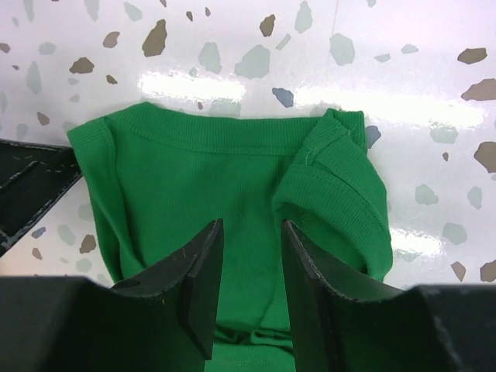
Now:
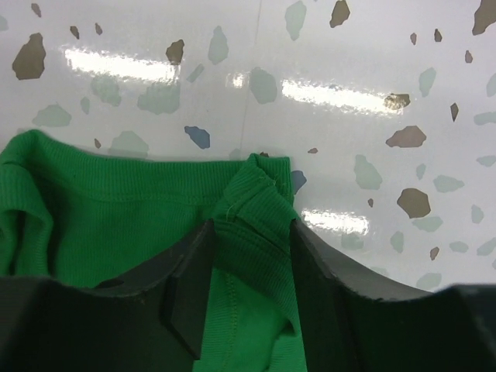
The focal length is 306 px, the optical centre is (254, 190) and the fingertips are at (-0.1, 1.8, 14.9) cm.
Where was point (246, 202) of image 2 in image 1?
[323, 149]
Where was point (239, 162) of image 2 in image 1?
[318, 117]
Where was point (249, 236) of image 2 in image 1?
[325, 177]
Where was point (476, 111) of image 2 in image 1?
out of view
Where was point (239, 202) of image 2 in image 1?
[317, 149]
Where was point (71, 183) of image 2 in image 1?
[175, 139]
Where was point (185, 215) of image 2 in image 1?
[269, 164]
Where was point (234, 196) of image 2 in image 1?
[313, 144]
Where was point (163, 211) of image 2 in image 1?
[252, 160]
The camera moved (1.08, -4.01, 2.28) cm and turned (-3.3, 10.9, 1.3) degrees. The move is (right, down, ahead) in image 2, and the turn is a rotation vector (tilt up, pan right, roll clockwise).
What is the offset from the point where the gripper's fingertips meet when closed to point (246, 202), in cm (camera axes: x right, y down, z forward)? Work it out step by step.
Match in image 1: (323, 149)
Lens distortion: small
Corrected for the turn = (323, 149) rotated by (3.3, -10.9, -1.3) degrees = (263, 131)
Parallax in y = 131 - 202 = -71 px
Pixels from centre = 131 - 190 = -59 px
Depth = (focal length * move down - pixels from centre * move ahead) / parallax = (306 * (-4.01) - (-59) * 2.28) / (-71) = (-1227.06 - (-134.52)) / (-71) = -1092.54 / (-71) = 15.4 cm
Right of the camera = (x - centre x) * depth / focal length = (246 - 254) * 15.4 / 306 = -0.4 cm
Down from the camera = (y - centre y) * depth / focal length = (202 - 190) * 15.4 / 306 = 0.6 cm
From the fingertips = (right, down, depth) - fingertips = (-0.4, 0.6, 15.4) - (-0.1, 1.8, 14.9) = (-0.3, -1.2, 0.5) cm
Would closing now pinch that exact spot? maybe
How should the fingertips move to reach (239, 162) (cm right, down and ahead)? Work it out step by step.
Match in image 1: (318, 117)
Lens distortion: small
Corrected for the turn = (318, 117) rotated by (3.3, -10.9, -1.3) degrees = (258, 99)
Parallax in y = 99 - 162 = -63 px
Pixels from centre = 99 - 190 = -91 px
Depth = (focal length * move down - pixels from centre * move ahead) / parallax = (306 * (-4.01) - (-91) * 2.28) / (-63) = (-1227.06 - (-207.48)) / (-63) = -1019.58 / (-63) = 16.2 cm
Right of the camera = (x - centre x) * depth / focal length = (239 - 254) * 16.2 / 306 = -0.8 cm
Down from the camera = (y - centre y) * depth / focal length = (162 - 190) * 16.2 / 306 = -1.5 cm
From the fingertips = (right, down, depth) - fingertips = (-0.8, -1.5, 16.2) - (-0.1, 1.8, 14.9) = (-0.7, -3.3, 1.3) cm
Would closing now pinch that exact spot? no
